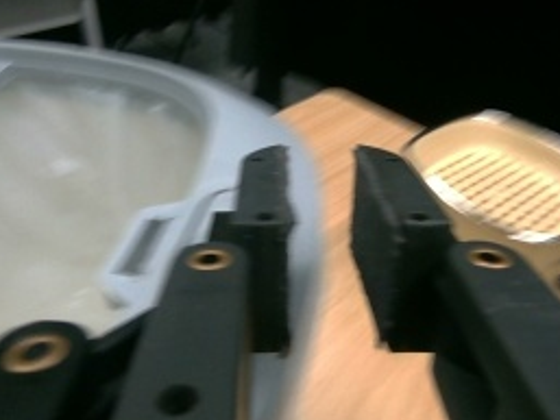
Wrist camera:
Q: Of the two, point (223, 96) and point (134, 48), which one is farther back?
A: point (134, 48)
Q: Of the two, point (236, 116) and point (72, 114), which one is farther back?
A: point (72, 114)
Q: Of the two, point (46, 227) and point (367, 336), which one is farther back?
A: point (367, 336)
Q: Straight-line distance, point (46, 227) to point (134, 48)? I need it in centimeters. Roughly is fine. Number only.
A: 224
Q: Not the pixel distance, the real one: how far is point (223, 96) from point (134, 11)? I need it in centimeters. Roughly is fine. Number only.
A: 227
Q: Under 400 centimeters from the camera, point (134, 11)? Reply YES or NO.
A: YES.
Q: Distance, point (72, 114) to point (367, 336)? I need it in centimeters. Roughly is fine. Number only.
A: 29
